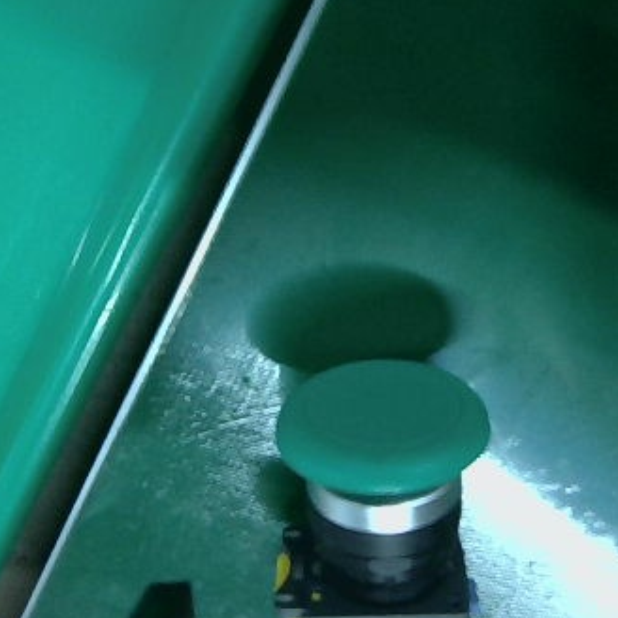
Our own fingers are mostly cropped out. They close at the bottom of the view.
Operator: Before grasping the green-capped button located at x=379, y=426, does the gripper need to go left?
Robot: Yep.
